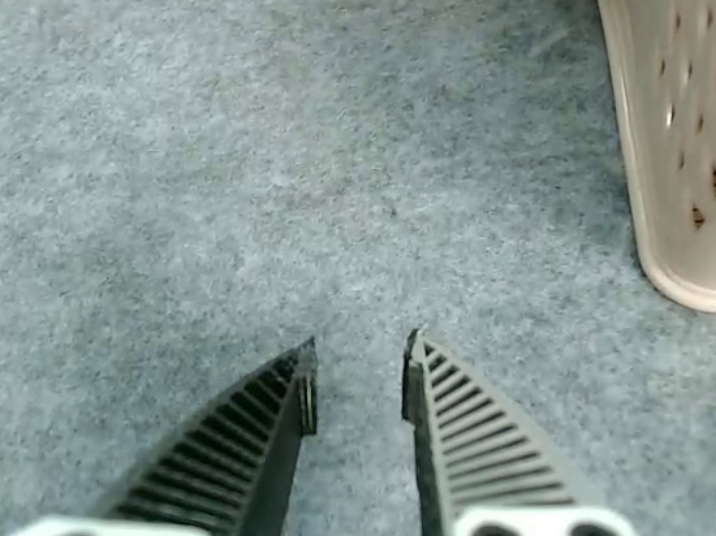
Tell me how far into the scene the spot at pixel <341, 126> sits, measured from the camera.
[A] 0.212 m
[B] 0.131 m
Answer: A
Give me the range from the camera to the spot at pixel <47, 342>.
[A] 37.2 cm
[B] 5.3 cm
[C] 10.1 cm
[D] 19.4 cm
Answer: D
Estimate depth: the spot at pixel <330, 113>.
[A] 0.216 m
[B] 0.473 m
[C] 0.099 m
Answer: A
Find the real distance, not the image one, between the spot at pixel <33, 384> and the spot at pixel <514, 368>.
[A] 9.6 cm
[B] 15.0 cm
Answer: B
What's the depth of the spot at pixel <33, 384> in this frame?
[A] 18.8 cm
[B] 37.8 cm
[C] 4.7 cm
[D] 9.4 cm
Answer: A
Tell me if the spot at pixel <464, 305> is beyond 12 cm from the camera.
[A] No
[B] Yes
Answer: B
